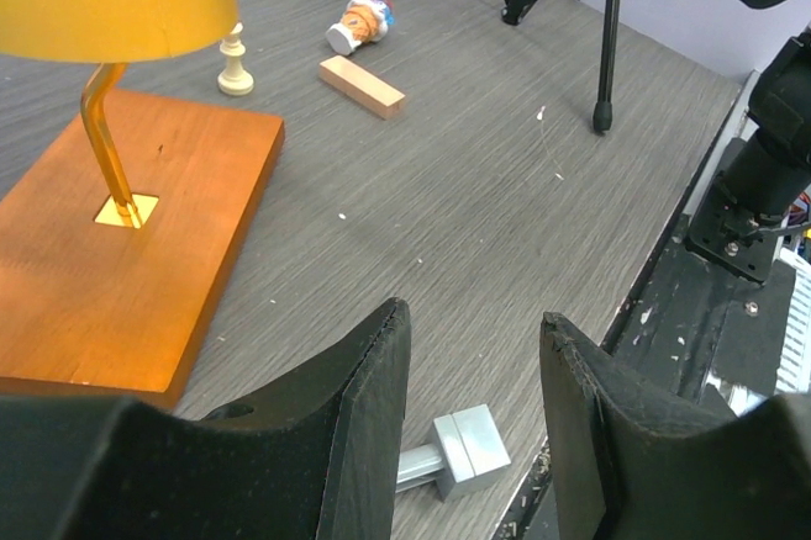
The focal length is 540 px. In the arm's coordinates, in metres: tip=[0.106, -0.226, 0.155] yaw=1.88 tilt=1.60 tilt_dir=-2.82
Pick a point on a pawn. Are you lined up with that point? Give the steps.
Pawn: at (233, 80)
Spot straight below the gripper: (403, 495)
Error right in the image ~ -0.165 m
Error up in the image ~ 0.290 m
Image right, in the arm's axes = (cos(yaw), sin(yaw)) = (cos(1.88), sin(1.88)) = (-0.304, 0.953)
Image up, in the arm's axes = (-sin(yaw), cos(yaw)) = (-0.953, -0.304)
Move = error right * image right + error up * image up = -0.165 * (-0.304, 0.953) + 0.290 * (-0.953, -0.304) = (-0.226, -0.245) m
New position = tip + move = (0.106, -0.226) + (-0.226, -0.245) = (-0.120, -0.471) m
Distance to move = sqrt((-0.226)**2 + (-0.245)**2) = 0.333 m
Lined up (within 0.02 m)? 0.333 >= 0.02, so no
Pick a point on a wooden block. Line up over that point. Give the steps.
Wooden block: at (342, 74)
Spot straight below the gripper: (403, 495)
Error right in the image ~ -0.088 m
Error up in the image ~ 0.325 m
Image right, in the arm's axes = (cos(yaw), sin(yaw)) = (cos(1.88), sin(1.88)) = (-0.304, 0.953)
Image up, in the arm's axes = (-sin(yaw), cos(yaw)) = (-0.953, -0.304)
Move = error right * image right + error up * image up = -0.088 * (-0.304, 0.953) + 0.325 * (-0.953, -0.304) = (-0.283, -0.183) m
New position = tip + move = (0.106, -0.226) + (-0.283, -0.183) = (-0.177, -0.409) m
Distance to move = sqrt((-0.283)**2 + (-0.183)**2) = 0.337 m
Lined up to begin with (within 0.02 m)? 0.337 >= 0.02, so no
